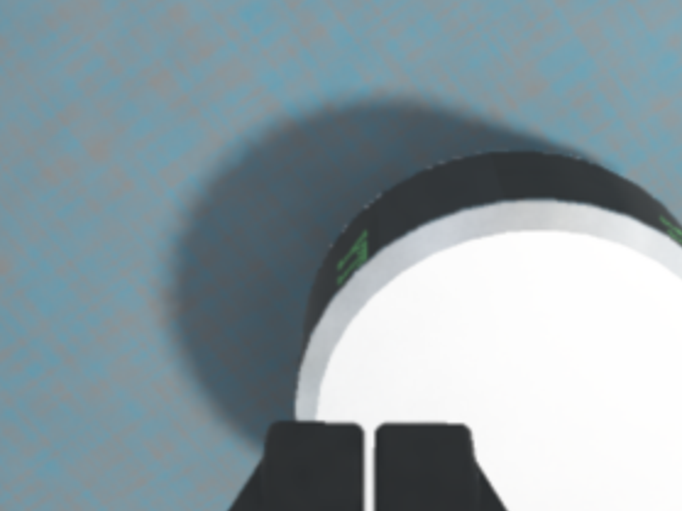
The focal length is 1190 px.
[request] Depth estimate for the can near (541, 350), please. I need it in centimeters. Format: JSON
[reply] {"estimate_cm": 21.2}
[request] Let me know whether the point at (487, 331) is farther from the camera than 30 cm. Format: JSON
[reply] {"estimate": false}
[request] Which one is more in the foreground, the point at (50, 272) or the point at (578, 270)? Format: JSON
[reply] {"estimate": "point at (578, 270)"}
